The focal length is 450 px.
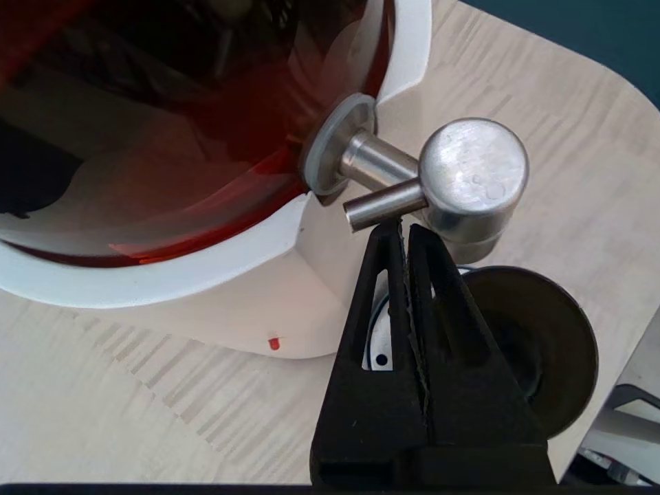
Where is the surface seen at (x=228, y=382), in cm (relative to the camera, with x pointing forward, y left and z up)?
(36.9, 8.2, -11.0)

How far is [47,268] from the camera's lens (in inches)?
5.41

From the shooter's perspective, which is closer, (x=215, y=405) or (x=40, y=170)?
(x=40, y=170)

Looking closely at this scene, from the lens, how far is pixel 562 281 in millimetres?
343

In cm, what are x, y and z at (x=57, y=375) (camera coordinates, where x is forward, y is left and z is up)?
(40.5, 23.8, -11.2)

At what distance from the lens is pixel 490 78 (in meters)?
0.414

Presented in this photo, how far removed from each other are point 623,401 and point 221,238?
864 millimetres

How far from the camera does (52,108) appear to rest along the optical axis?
0.293 feet

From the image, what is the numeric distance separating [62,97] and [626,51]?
0.889 m

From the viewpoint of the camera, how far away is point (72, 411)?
0.389 metres

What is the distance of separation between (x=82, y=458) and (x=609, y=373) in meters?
0.418

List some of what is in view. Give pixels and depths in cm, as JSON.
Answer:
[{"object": "tap", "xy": [469, 179], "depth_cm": 9.5}, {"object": "big dispenser", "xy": [146, 262], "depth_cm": 13.3}]

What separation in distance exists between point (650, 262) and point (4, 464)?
0.550m

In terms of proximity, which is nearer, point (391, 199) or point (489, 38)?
point (391, 199)

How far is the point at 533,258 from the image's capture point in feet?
1.156

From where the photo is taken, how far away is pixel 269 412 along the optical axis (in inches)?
13.94

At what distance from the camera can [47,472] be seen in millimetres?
375

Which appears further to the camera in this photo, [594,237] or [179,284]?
[594,237]
